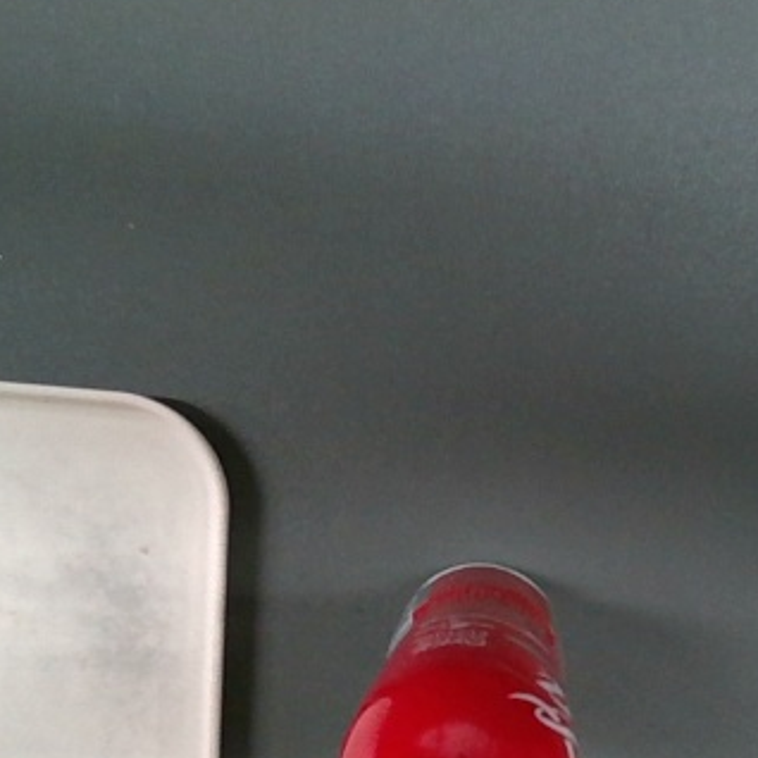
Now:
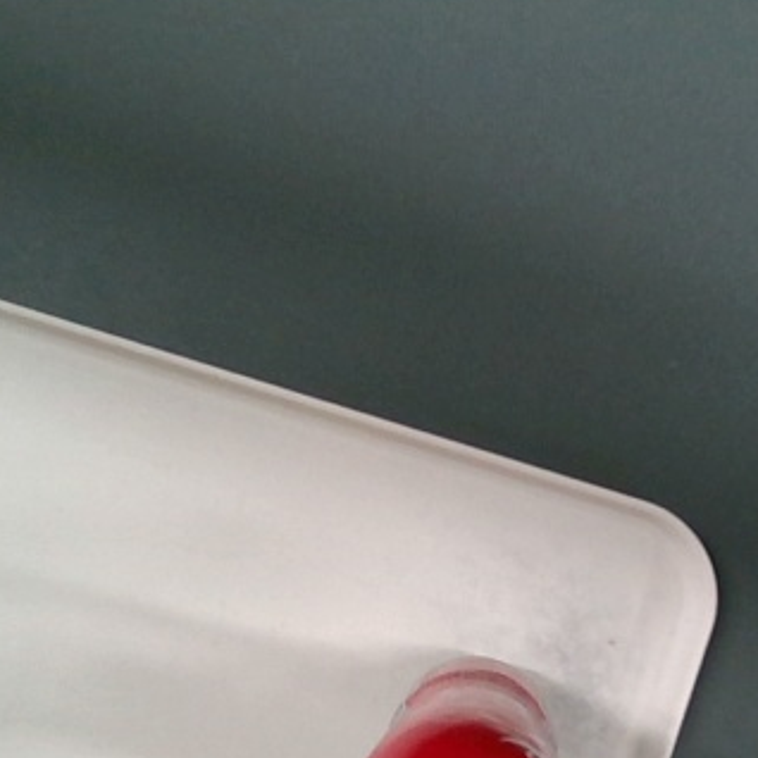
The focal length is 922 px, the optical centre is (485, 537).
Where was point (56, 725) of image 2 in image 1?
out of view
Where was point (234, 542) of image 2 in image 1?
out of view
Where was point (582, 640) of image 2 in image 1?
[114, 554]
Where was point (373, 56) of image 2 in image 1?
out of view
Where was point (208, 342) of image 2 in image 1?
out of view
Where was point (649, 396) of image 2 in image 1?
[111, 271]
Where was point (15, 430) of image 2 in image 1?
out of view
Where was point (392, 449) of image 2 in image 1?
out of view
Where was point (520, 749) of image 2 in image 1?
moved
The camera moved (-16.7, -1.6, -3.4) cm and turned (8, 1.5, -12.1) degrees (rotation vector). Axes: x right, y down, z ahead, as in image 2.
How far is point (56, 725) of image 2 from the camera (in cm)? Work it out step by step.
Match in image 1: out of view, so can't triangulate
Estimated depth ≈ 33.1 cm
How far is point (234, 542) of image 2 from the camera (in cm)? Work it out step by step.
Match in image 1: out of view, so can't triangulate
Estimated depth ≈ 32.8 cm
